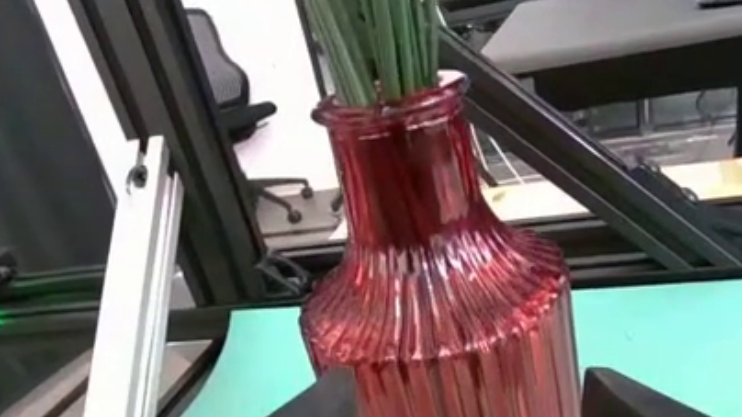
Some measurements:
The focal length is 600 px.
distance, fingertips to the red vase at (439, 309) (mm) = 17
